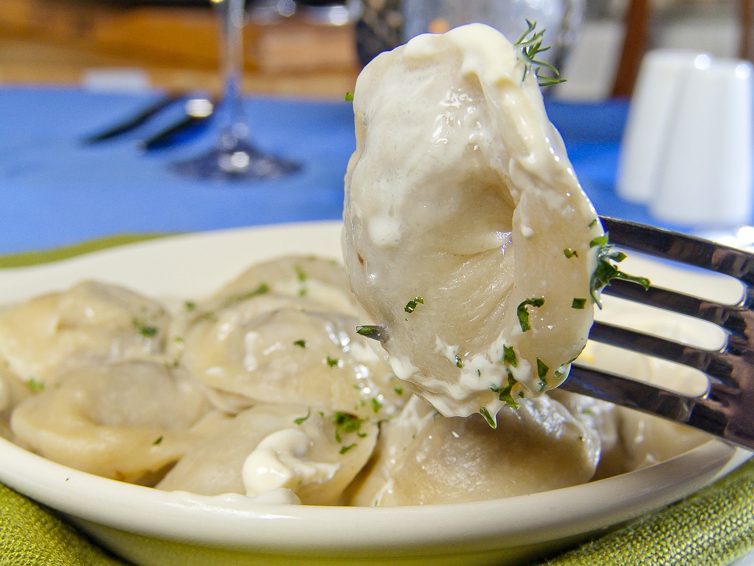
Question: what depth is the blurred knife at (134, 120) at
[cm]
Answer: 55.7 cm.

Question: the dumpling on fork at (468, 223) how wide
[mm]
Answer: 35 mm.

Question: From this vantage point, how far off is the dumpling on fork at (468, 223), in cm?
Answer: 17.1 cm.

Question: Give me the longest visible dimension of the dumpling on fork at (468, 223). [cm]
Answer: 5.3 cm.

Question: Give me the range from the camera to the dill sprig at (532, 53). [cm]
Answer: 15.5 cm.

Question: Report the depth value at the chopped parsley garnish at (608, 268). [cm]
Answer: 15.6 cm.

